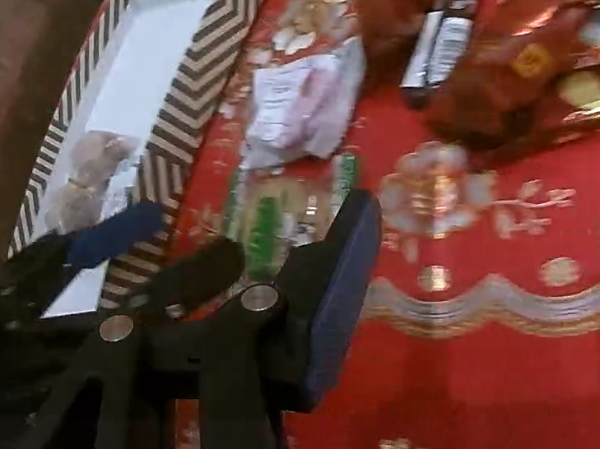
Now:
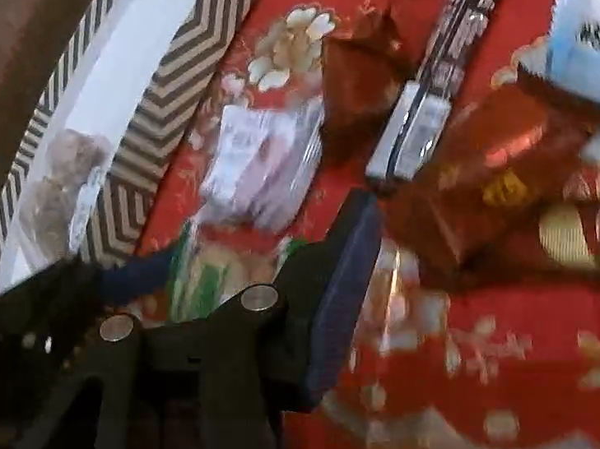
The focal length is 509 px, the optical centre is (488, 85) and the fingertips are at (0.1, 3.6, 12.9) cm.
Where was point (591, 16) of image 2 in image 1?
out of view
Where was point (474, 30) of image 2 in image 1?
out of view
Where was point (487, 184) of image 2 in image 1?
[517, 55]
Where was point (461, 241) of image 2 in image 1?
[506, 97]
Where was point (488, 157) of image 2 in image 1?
[515, 34]
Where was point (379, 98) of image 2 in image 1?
[410, 22]
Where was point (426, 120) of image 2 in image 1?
[451, 35]
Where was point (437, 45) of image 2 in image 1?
out of view
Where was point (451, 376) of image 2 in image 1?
[506, 240]
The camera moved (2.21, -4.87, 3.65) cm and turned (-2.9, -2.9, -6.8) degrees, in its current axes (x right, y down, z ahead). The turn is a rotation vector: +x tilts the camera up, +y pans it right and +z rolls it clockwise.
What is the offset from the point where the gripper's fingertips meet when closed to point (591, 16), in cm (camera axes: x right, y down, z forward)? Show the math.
Match in image 1: out of view, so can't triangulate
Depth by eye ≈ 15.9 cm
Right of the camera = (x - centre x) × depth / focal length = (591 - 488) × 15.9 / 509 = 3.2 cm
Down from the camera = (y - centre y) × depth / focal length = (16 - 85) × 15.9 / 509 = -2.2 cm
From the fingertips = (right, down, depth) - fingertips = (3.2, -2.2, 15.9) - (0.1, 3.6, 12.9) = (3.1, -5.8, 3.0) cm
Would closing now pinch that exact spot? no
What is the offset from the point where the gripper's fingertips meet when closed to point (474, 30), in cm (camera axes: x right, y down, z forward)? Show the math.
Match in image 1: out of view, so can't triangulate
Depth by eye ≈ 20.8 cm
Right of the camera = (x - centre x) × depth / focal length = (474 - 488) × 20.8 / 509 = -0.6 cm
Down from the camera = (y - centre y) × depth / focal length = (30 - 85) × 20.8 / 509 = -2.2 cm
From the fingertips = (right, down, depth) - fingertips = (-0.6, -2.2, 20.8) - (0.1, 3.6, 12.9) = (-0.7, -5.8, 7.9) cm
Would closing now pinch that exact spot? no
